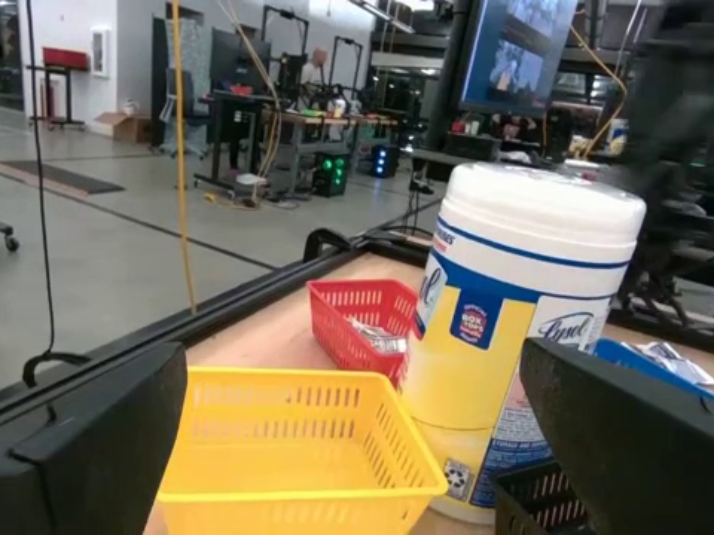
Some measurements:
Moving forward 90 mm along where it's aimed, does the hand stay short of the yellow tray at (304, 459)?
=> Yes
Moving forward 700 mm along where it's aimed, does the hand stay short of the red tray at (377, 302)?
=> No
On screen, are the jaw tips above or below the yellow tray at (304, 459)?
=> Above
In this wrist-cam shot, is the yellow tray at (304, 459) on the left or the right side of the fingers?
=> Left
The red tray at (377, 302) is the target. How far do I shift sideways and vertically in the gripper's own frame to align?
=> Right by 6.8 cm; down by 16.1 cm
